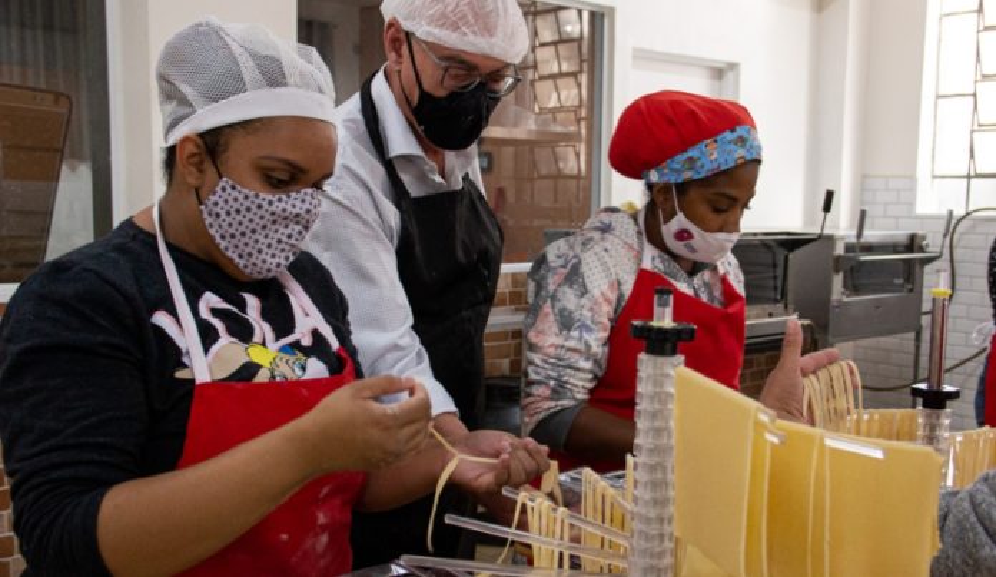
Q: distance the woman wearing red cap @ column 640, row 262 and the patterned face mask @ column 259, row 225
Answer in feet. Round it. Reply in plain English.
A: The segment joining the woman wearing red cap @ column 640, row 262 and the patterned face mask @ column 259, row 225 has a length of 2 ft.
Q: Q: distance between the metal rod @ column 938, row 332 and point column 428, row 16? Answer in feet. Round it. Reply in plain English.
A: Straight-line distance, the metal rod @ column 938, row 332 to point column 428, row 16: 3 ft.
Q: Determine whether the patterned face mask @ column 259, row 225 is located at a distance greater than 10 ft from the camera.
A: No
